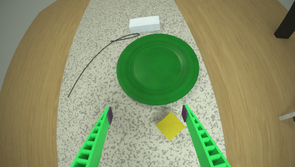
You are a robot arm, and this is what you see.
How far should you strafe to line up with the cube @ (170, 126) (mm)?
Should be 55 millimetres right.
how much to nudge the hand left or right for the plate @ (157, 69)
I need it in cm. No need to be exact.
Best guess: 4 centimetres right.
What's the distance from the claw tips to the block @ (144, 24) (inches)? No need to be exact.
That's about 15 inches.
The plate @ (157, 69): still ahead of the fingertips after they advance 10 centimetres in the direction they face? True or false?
true
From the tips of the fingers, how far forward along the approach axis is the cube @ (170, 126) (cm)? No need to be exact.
Looks like 8 centimetres.
